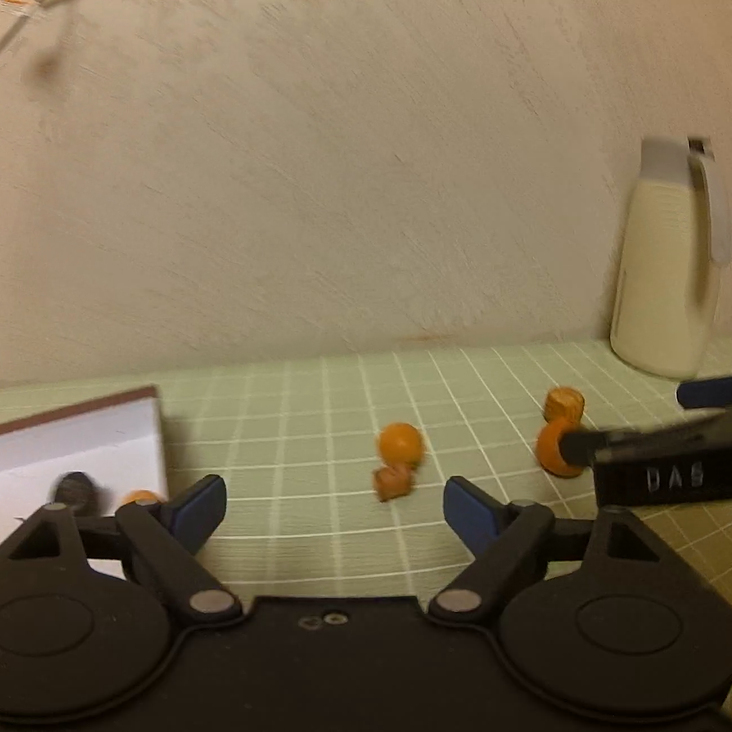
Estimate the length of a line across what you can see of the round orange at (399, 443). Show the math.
True span ≈ 3.2 cm
Endpoints: (377, 442), (424, 446)
Span in pixels = sqrt((424 - 377)^2 + (446 - 442)^2) = 47 px
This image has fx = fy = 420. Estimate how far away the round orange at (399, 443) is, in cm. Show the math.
Distance from the camera = focal length * true span / span in pixels = 420 * 3.2 / 47 = 28.6 cm
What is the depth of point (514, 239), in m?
0.43
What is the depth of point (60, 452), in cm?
30.8
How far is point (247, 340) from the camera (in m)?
0.47
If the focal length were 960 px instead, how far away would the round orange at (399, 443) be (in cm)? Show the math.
Distance from the camera = focal length * true span / span in pixels = 960 * 3.2 / 47 = 65.4 cm
